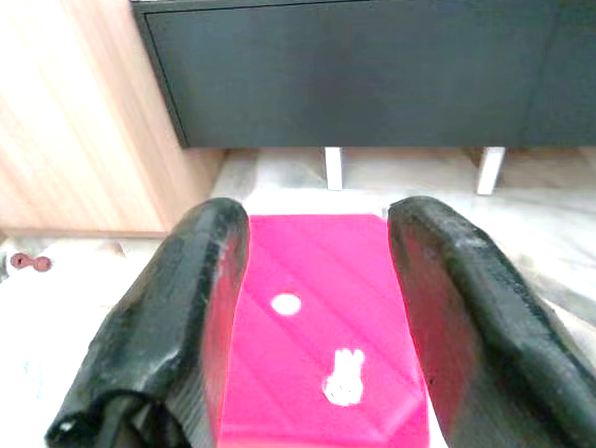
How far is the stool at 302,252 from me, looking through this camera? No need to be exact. 49 centimeters
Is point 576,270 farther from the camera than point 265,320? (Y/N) Y
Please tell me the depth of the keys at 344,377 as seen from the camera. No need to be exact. 38 centimeters
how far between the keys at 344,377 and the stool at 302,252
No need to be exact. 16 centimeters
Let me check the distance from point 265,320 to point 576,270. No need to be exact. 84 centimeters
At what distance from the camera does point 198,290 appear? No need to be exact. 6 centimeters
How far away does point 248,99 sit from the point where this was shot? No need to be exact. 94 centimeters
